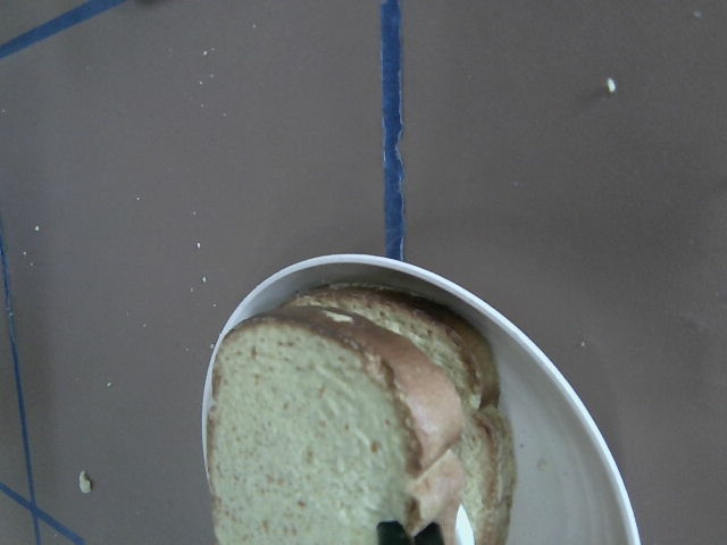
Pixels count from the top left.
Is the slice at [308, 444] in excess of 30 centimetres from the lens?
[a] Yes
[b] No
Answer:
[b] No
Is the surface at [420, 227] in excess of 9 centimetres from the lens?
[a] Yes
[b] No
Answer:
[a] Yes
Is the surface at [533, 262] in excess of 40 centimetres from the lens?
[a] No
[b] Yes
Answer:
[a] No
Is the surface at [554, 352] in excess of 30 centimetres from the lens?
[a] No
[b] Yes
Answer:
[a] No
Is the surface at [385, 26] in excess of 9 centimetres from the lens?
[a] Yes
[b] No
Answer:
[a] Yes
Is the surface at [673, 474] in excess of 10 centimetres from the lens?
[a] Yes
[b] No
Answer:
[a] Yes
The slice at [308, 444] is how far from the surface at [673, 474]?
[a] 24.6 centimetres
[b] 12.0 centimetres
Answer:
[b] 12.0 centimetres
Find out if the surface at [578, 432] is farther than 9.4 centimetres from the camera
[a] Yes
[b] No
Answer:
[a] Yes
